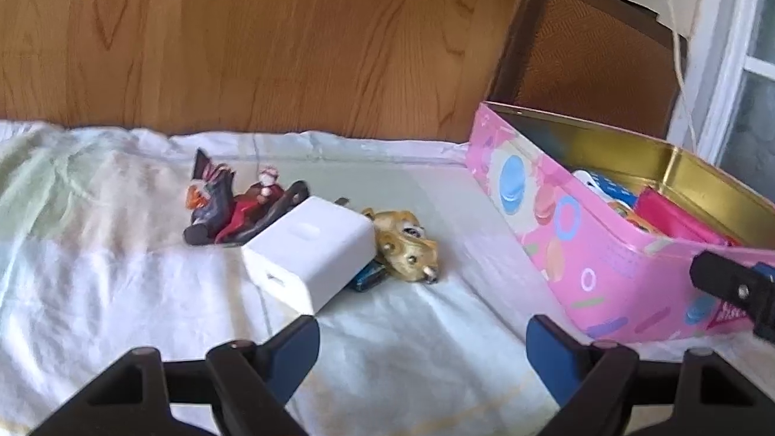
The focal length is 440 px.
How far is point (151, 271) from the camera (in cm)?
20.1
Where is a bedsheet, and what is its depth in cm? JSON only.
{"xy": [78, 268], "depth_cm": 18.4}
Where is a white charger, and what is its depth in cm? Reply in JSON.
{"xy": [314, 249], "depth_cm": 20.6}
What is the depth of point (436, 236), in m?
0.305
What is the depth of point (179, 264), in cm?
21.4
